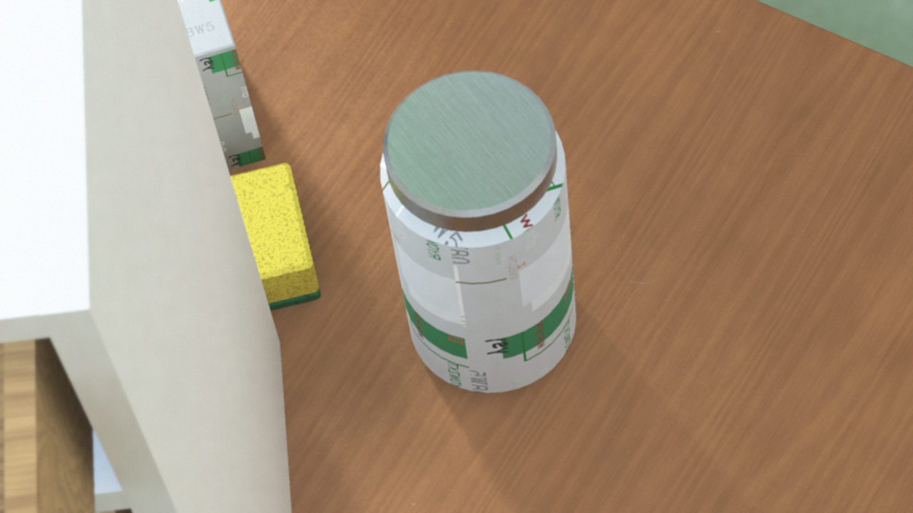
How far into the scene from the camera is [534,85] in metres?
1.130

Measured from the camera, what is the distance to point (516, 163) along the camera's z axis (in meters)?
0.932

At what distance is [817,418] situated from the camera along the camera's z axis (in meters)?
1.036

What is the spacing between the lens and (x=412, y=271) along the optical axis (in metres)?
0.978

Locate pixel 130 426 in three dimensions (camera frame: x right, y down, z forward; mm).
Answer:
(-86, 45, 648)

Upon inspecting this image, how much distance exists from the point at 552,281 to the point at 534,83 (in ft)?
0.547

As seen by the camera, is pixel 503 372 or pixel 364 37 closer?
pixel 503 372

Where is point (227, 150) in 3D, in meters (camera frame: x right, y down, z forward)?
(-0.103, -0.048, 1.105)

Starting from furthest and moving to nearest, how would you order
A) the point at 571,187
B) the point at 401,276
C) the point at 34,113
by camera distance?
the point at 571,187, the point at 401,276, the point at 34,113

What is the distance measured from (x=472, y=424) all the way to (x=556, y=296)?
0.078 metres

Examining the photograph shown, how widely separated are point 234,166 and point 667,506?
0.258 meters

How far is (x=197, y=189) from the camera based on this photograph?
33.13 inches

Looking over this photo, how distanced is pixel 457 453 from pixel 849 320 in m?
0.179

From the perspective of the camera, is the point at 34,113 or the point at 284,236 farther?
the point at 284,236

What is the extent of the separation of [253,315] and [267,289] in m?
0.089

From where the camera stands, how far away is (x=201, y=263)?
2.711 feet

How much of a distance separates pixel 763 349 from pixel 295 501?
0.692 feet

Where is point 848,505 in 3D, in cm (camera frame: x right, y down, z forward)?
(16.2, 10.3, 101.5)

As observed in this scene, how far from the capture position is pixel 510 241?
940 mm

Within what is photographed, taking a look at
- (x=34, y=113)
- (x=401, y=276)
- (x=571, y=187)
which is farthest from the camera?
(x=571, y=187)

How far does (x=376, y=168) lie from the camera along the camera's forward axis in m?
1.114

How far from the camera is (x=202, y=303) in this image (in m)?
0.815

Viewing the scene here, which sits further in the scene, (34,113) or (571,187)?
(571,187)
